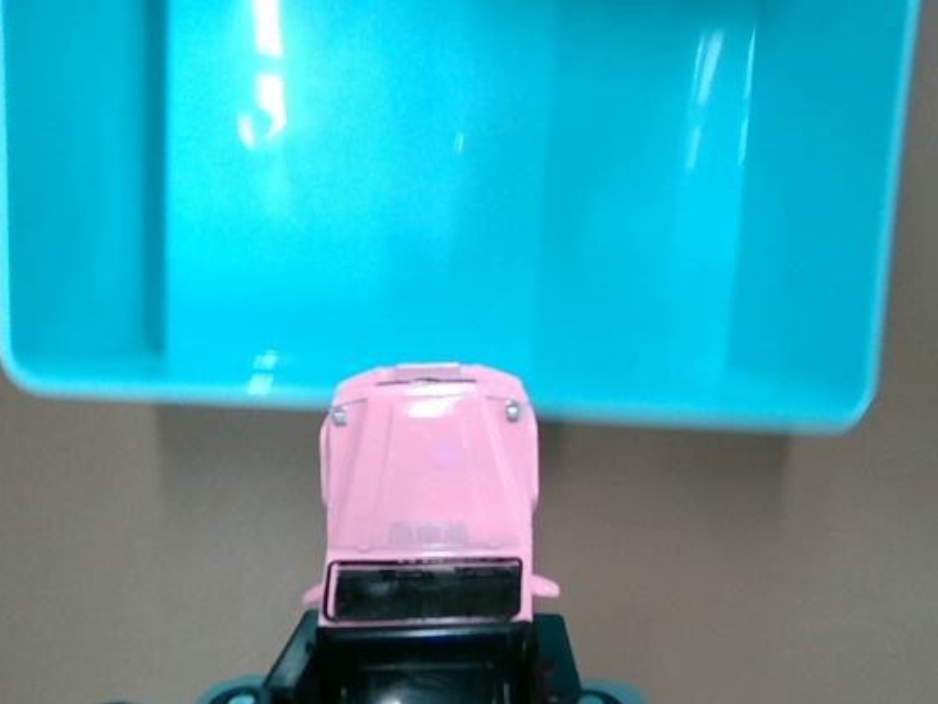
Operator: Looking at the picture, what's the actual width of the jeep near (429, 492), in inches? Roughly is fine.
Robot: About 2 in.
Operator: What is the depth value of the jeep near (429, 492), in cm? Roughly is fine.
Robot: About 16 cm.
